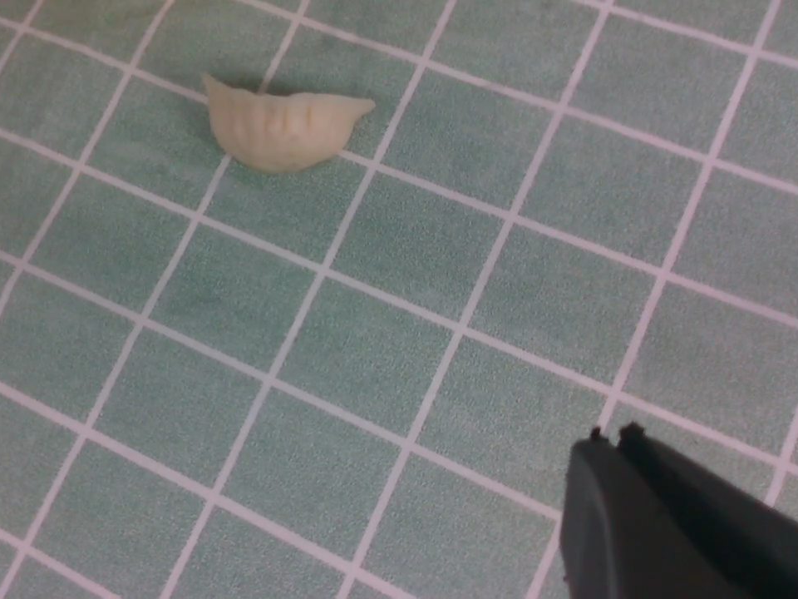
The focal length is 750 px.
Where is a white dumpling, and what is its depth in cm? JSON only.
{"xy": [282, 134], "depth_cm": 23.1}
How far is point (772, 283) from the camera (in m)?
0.219
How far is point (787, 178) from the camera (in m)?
0.225
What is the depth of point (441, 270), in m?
0.234
